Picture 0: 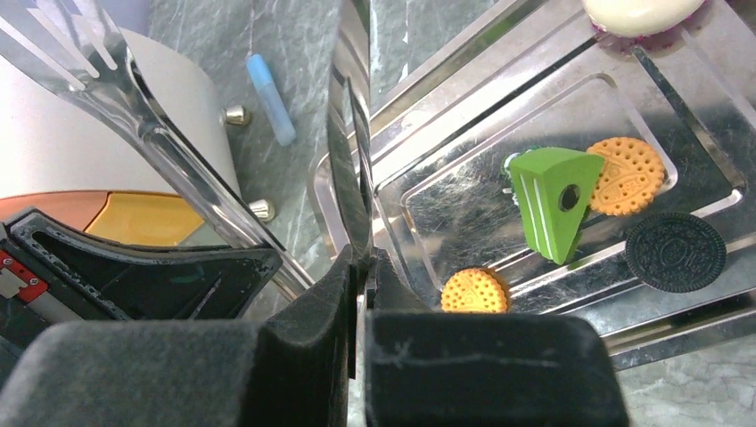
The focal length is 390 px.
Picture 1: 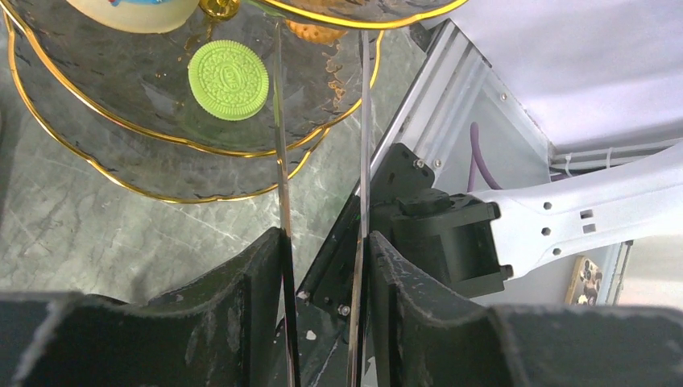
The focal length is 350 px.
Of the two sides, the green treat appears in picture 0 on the right.
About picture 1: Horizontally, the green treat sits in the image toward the left.
